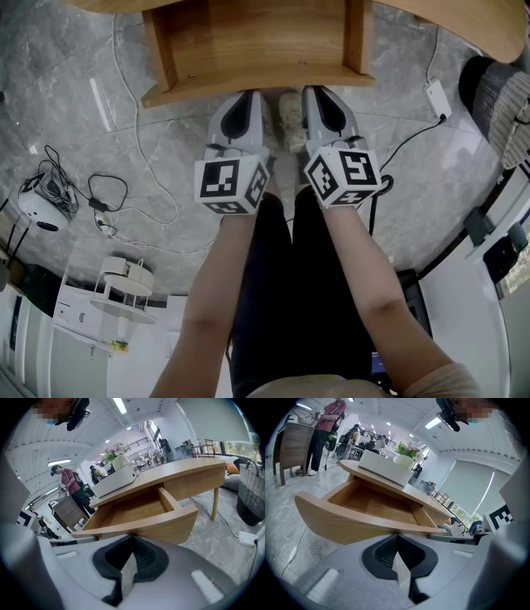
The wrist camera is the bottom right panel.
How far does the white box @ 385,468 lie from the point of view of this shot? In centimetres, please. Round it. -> Around 26 centimetres.
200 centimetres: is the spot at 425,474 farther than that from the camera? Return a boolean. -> true
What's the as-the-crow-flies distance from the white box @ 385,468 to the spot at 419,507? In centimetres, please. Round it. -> My estimate is 26 centimetres.
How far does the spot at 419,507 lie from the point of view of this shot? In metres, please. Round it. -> Approximately 0.32 metres.
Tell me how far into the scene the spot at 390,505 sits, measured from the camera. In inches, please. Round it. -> I'd say 10 inches.
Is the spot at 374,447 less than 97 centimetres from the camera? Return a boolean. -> false
